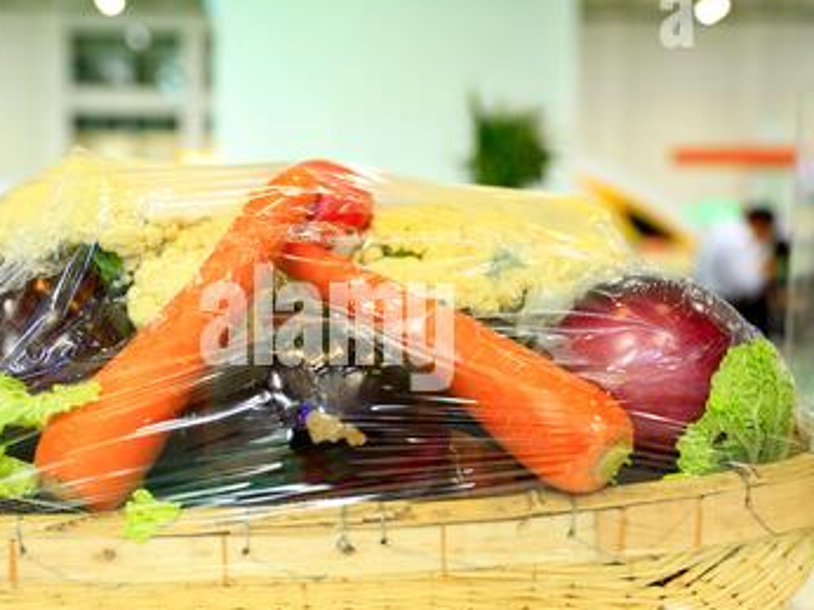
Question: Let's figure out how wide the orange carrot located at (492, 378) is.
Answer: 1.6 inches

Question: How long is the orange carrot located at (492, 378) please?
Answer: 7.9 inches

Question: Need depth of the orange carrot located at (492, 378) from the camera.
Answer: 32.7 inches

